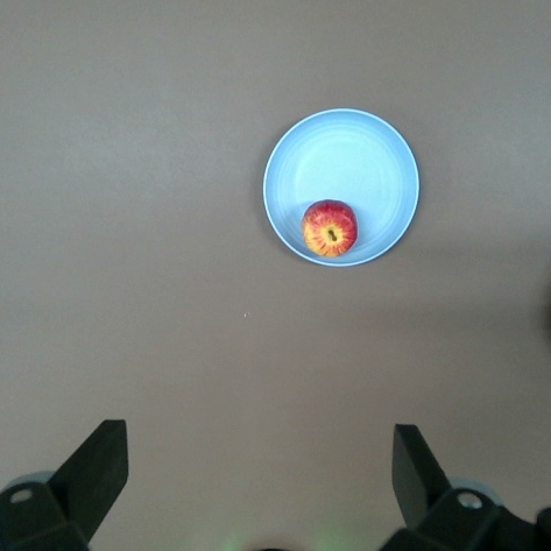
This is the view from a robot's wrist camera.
From the gripper camera's point of view, where exactly is the apple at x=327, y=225? Please answer with x, y, z in mm using the axes x forward, y right, z up.
Answer:
548, 47, 66
